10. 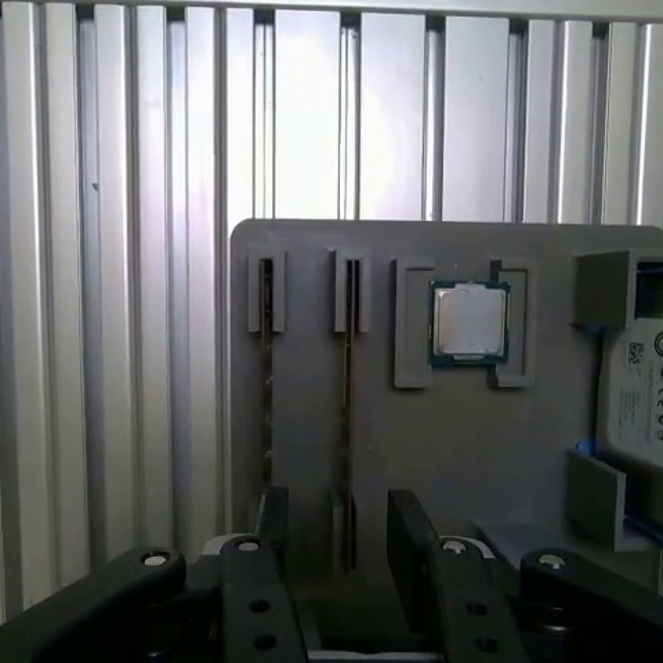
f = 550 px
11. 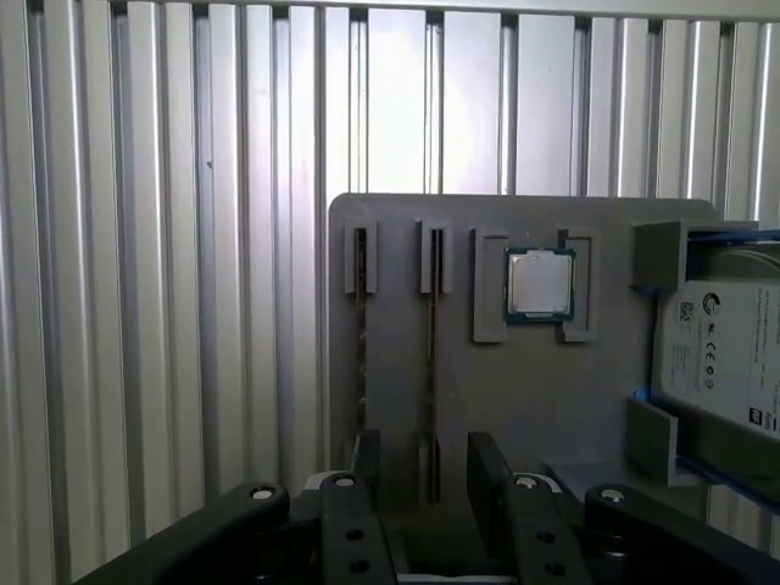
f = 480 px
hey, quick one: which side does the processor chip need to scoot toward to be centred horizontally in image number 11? Left.
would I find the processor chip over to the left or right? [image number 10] Right.
